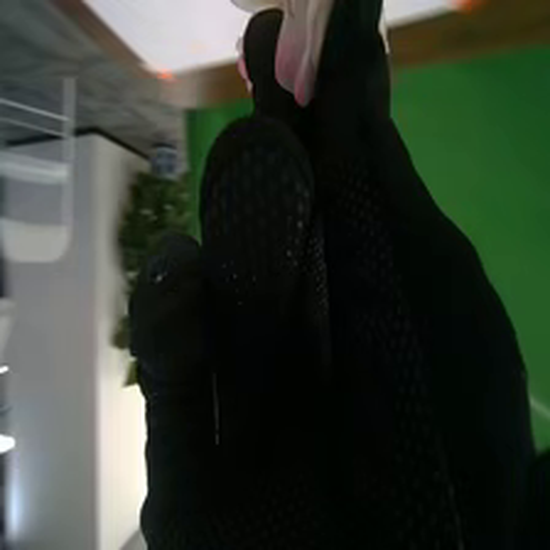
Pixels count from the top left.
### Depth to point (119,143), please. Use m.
About 2.68 m

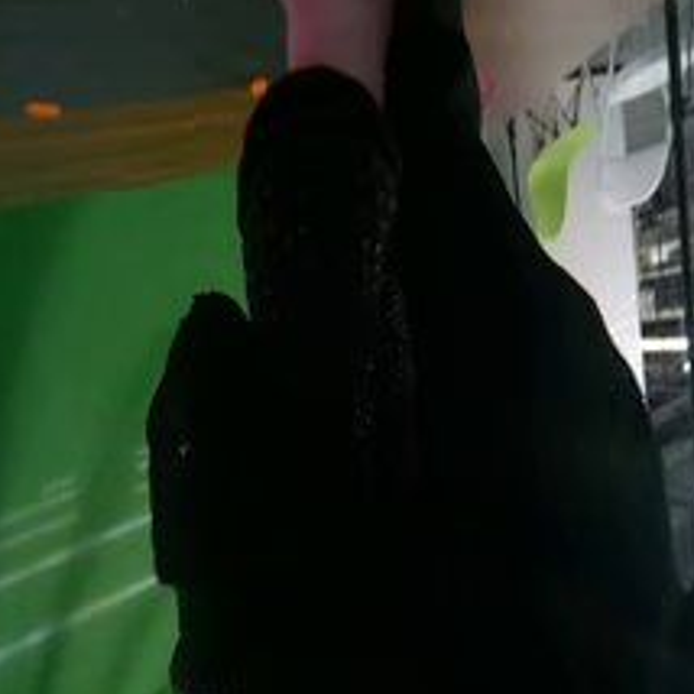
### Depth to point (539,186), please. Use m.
About 2.68 m

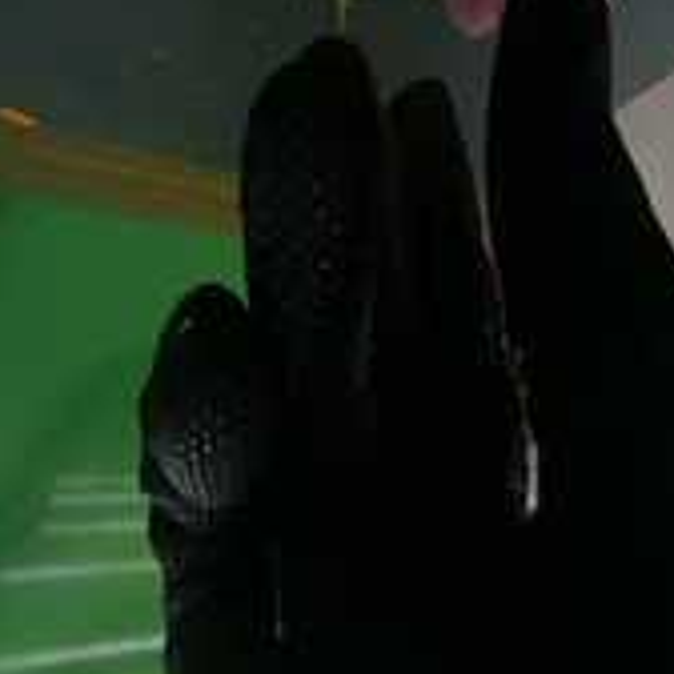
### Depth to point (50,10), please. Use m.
About 0.21 m

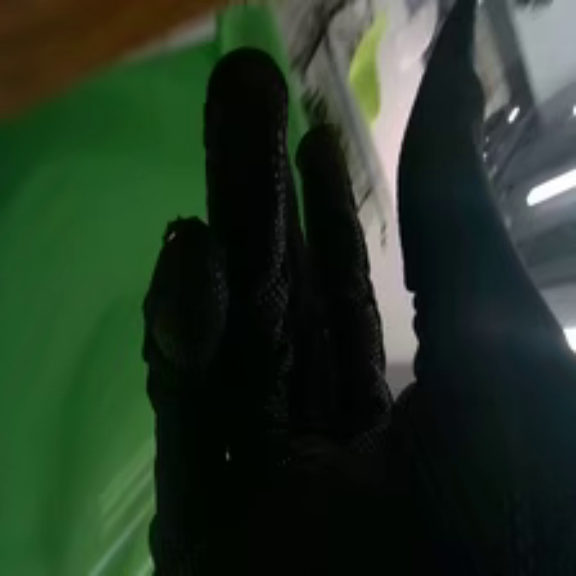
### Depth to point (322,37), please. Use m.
About 2.79 m

